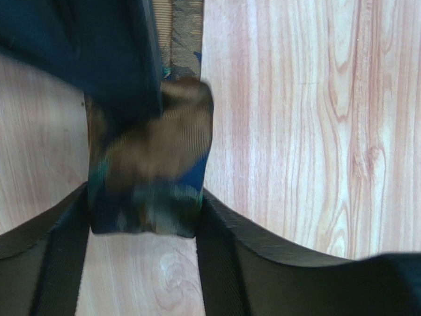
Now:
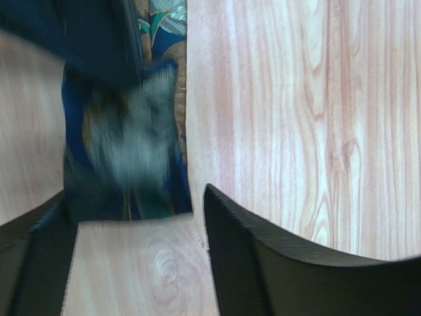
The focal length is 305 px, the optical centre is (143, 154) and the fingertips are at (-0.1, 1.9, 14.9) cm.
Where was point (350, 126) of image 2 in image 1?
[376, 130]
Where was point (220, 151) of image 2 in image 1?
[234, 151]
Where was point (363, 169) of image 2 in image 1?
[388, 176]
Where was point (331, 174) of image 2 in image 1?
[352, 180]
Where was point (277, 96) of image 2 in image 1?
[298, 94]
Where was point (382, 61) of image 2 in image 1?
[416, 59]
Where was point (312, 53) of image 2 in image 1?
[339, 49]
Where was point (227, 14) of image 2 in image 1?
[248, 4]
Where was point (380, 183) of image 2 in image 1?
[405, 192]
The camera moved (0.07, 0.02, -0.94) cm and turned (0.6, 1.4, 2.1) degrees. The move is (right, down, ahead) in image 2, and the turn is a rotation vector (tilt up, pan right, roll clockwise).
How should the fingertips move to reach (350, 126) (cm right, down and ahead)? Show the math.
Match in image 1: (376, 130)
Lens distortion: small, but the point shifts too little to triangulate reliably
Depth by eye ~ 16.6 cm
Right of the camera = (x - centre x) * depth / focal length = (350 - 143) * 16.6 / 305 = 11.3 cm
Down from the camera = (y - centre y) * depth / focal length = (126 - 154) * 16.6 / 305 = -1.5 cm
Offset = (right, down, depth) - fingertips = (11.3, -1.5, 16.6) - (-0.1, 1.9, 14.9) = (11.4, -3.4, 1.7) cm
Is that point where the fingertips would close? no
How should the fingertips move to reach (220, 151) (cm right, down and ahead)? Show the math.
Match in image 1: (234, 151)
Lens distortion: small
With the camera's turn undone = (234, 151) rotated by (-0.6, -1.4, -2.1) degrees = (226, 151)
Parallax in x = 226 - 220 = 6 px, too small to triangulate
Depth by eye ~ 16.6 cm
Right of the camera = (x - centre x) * depth / focal length = (220 - 143) * 16.6 / 305 = 4.2 cm
Down from the camera = (y - centre y) * depth / focal length = (151 - 154) * 16.6 / 305 = -0.2 cm
Offset = (right, down, depth) - fingertips = (4.2, -0.2, 16.6) - (-0.1, 1.9, 14.9) = (4.3, -2.1, 1.7) cm
Is that point where the fingertips would close? no
